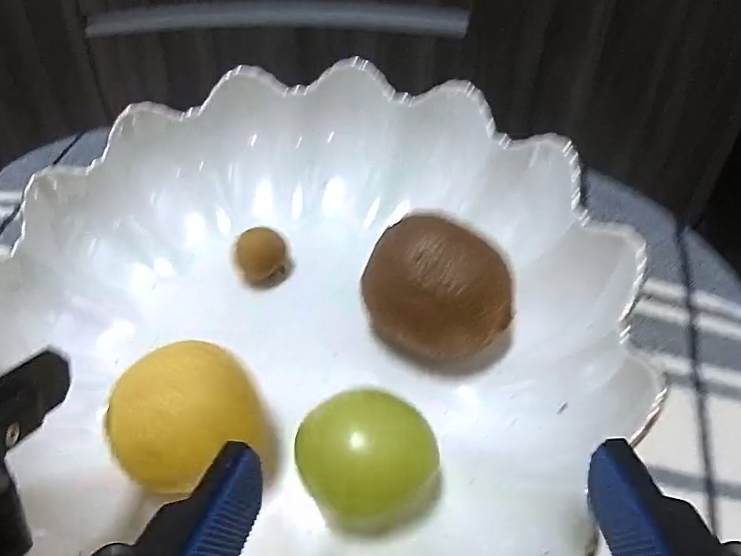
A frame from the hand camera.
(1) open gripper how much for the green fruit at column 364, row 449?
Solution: 45 mm
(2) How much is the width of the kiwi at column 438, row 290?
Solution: 62 mm
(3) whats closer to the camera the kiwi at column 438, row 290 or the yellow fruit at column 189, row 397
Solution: The yellow fruit
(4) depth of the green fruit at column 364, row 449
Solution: 162 mm
